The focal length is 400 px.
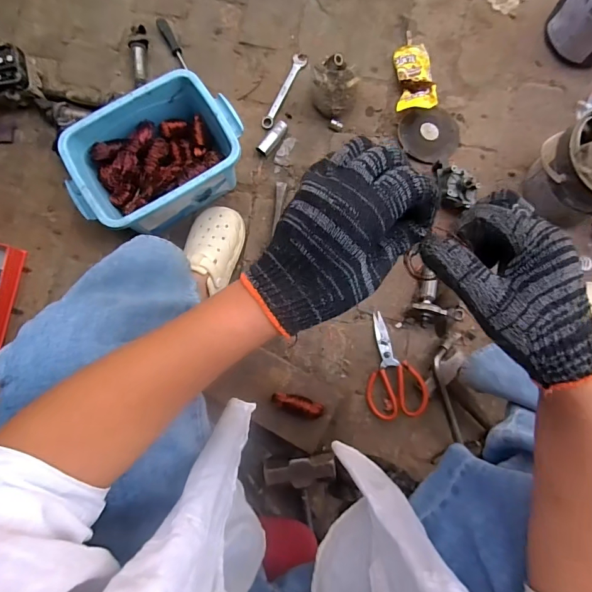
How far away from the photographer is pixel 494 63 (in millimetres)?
825

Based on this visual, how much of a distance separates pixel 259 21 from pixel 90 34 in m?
0.349

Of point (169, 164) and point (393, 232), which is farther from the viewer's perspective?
point (169, 164)

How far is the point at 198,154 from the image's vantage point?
762mm

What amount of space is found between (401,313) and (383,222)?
575 millimetres

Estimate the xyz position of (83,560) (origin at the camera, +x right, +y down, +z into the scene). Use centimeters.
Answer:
(-11.9, 14.9, 22.6)

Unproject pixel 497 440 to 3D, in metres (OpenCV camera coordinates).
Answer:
(0.216, 0.155, 0.431)

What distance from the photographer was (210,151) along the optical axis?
2.450 feet

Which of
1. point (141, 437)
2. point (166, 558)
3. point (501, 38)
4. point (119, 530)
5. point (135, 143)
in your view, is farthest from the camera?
point (501, 38)

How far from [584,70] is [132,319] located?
0.966 metres

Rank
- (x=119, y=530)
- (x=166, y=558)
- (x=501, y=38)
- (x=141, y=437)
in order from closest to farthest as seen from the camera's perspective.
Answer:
(x=166, y=558), (x=141, y=437), (x=119, y=530), (x=501, y=38)

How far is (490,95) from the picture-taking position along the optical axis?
0.825 meters

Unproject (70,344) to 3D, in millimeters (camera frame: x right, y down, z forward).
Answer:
(-175, 38, 312)

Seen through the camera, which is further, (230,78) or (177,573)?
(230,78)

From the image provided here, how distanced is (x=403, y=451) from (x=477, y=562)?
419 mm

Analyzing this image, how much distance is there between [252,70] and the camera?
2.751ft

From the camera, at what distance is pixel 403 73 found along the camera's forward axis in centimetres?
81.0

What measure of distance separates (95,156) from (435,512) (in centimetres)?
73.9

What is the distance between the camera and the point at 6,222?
812 mm

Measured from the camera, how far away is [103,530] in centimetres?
32.7

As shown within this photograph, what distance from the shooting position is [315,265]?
24.1 cm

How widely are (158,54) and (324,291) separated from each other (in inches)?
31.81

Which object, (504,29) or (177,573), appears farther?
(504,29)
